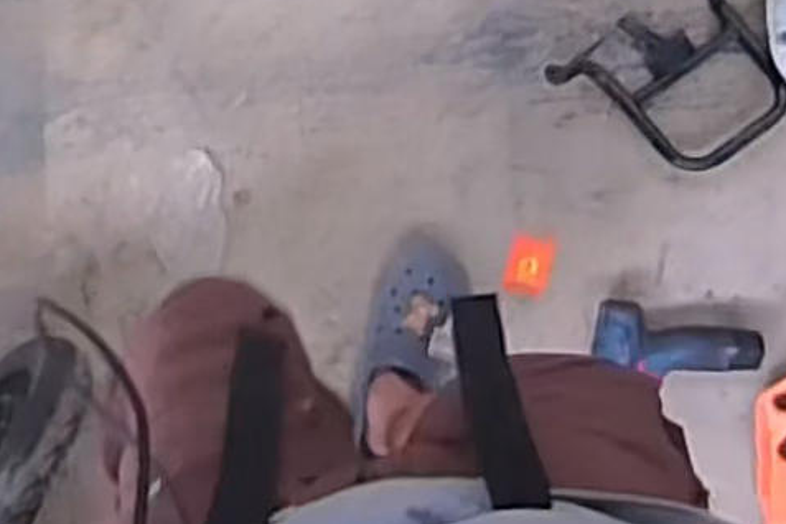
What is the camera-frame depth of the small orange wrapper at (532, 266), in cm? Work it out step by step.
Edges: (537, 236), (522, 297)
True span across the view ≈ 7.4 cm
Span in the image = √((537 − 522)² + (297 − 236)²) = 63 px
Focal length ≈ 1170 px
Depth = focal length × true span ÷ span in the image = 1170 × 7.4 ÷ 63 = 137.4 cm
